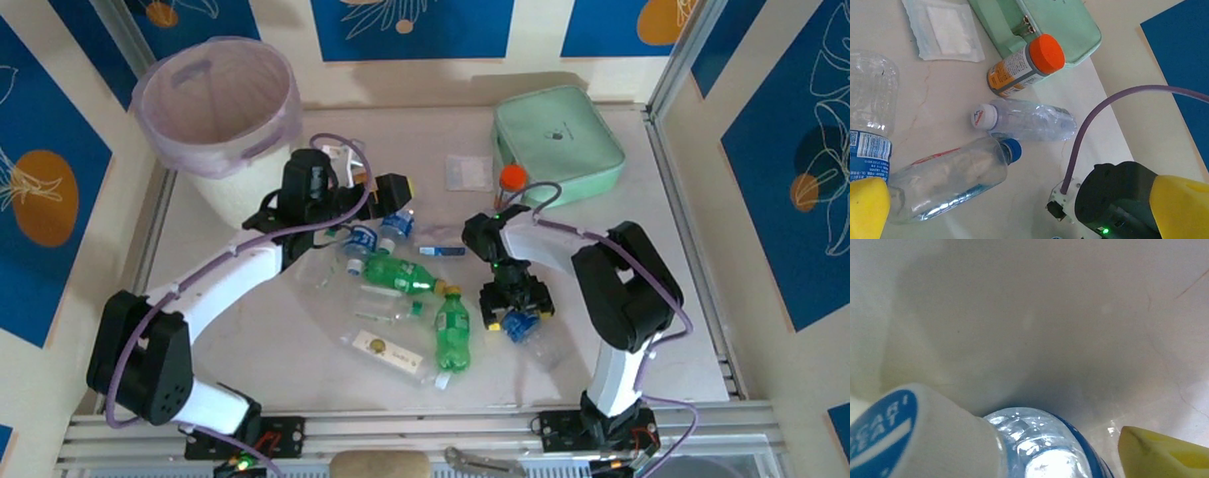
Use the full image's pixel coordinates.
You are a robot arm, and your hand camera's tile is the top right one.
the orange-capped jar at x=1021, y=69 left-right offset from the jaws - 0.5 centimeters to the right
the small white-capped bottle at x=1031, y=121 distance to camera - 35.2 centimeters
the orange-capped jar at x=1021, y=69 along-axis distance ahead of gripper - 25.9 centimeters
